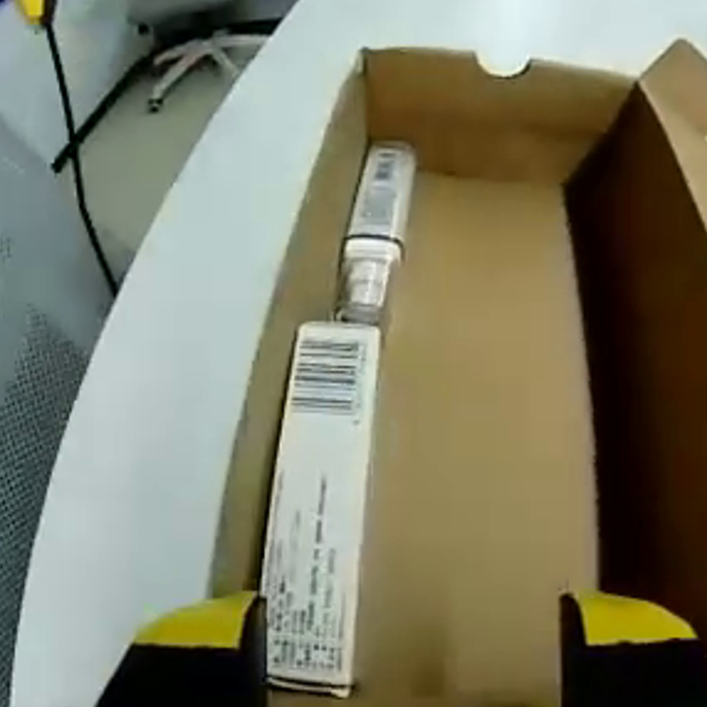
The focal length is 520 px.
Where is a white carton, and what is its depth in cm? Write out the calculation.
Position in the image: (330, 399)
Edge pixels: (270, 504), (364, 511)
Span in pixels = sqrt((364 - 270)**2 + (511 - 504)**2) = 94 px
Actual span ~ 2.8 cm
Depth = focal length * actual span / span in pixels = 520 * 2.8 / 94 = 15.5 cm
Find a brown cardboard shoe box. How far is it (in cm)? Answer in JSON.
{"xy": [639, 399], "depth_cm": 21.3}
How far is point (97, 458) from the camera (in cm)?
21.5
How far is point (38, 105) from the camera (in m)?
1.224
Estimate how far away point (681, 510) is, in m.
0.168
